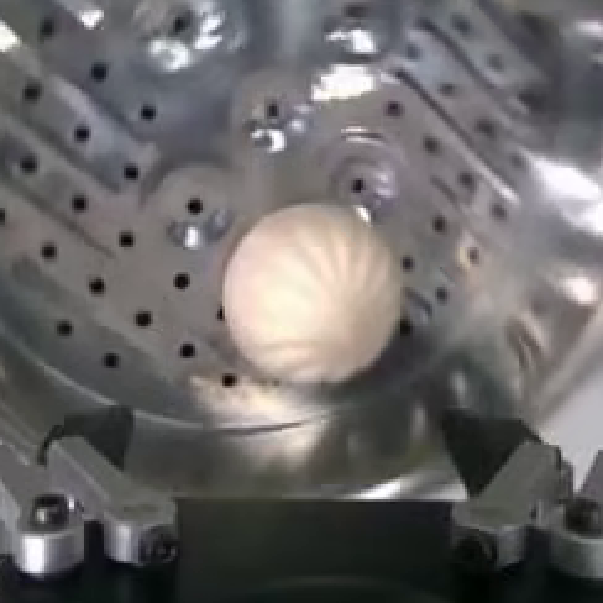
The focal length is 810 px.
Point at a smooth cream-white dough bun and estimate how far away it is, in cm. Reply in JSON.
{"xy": [310, 292], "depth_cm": 33.5}
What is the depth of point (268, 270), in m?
0.340
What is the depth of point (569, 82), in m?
0.373
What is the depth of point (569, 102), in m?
0.373
